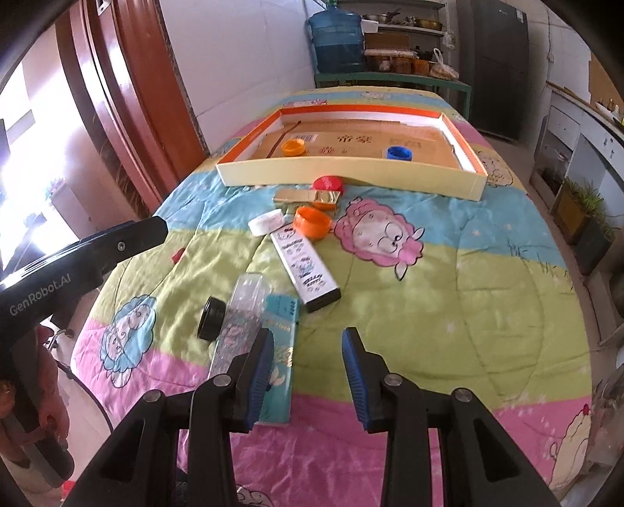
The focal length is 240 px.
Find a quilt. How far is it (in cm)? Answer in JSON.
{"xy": [449, 281], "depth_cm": 15.2}
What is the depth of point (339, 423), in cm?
11.1
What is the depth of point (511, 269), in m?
0.147
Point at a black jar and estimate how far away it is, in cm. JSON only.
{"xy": [211, 318], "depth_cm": 14.6}
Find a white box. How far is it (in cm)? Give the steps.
Position in the image: (306, 265)
Endpoints: (288, 275), (320, 258)
Size in pixels = √((320 - 288)² + (275 - 258)²) = 36 px
Real size ≈ 2.5 cm
Distance from the camera = focal length × real size / size in pixels = 240 × 2.5 / 36 = 16.7 cm
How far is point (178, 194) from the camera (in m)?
0.292
